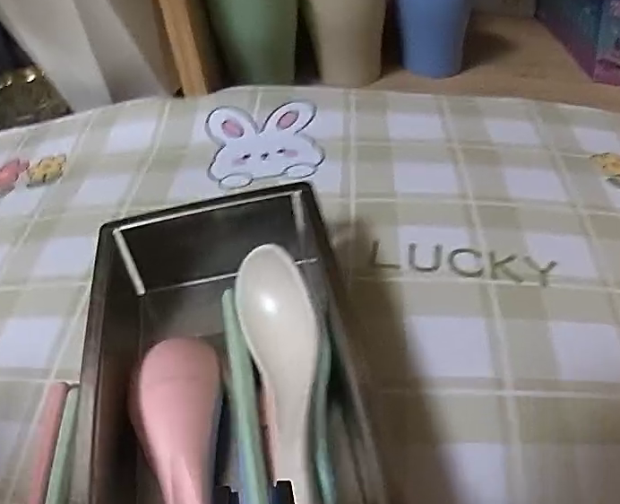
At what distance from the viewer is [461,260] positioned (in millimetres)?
262

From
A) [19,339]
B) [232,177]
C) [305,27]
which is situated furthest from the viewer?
[305,27]

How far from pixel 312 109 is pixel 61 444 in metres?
0.273

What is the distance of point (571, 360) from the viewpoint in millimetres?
214

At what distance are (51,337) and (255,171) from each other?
154 millimetres

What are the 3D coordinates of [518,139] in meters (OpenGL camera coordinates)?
(0.137, 0.079, -0.346)

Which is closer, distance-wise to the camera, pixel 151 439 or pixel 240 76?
pixel 151 439

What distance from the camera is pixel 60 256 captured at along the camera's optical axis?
0.291 m

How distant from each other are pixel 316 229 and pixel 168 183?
14.5 cm

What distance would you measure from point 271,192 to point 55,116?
357mm

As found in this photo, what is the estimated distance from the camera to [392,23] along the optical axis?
45.7 cm

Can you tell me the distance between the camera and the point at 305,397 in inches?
6.94

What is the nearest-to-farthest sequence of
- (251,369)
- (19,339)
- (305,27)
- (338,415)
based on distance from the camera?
1. (338,415)
2. (251,369)
3. (19,339)
4. (305,27)

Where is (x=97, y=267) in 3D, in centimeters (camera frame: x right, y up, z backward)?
(-8.7, -0.4, -21.8)

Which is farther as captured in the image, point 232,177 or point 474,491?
point 232,177

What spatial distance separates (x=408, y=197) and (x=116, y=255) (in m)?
0.157

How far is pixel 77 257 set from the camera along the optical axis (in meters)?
0.288

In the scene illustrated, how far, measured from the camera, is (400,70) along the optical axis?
483mm

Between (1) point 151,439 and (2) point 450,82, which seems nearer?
(1) point 151,439

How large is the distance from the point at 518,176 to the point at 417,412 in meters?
0.178

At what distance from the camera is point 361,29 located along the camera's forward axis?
431 mm

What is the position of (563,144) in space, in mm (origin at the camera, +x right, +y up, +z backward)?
(169, 79, -343)

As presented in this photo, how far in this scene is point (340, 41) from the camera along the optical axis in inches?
17.23
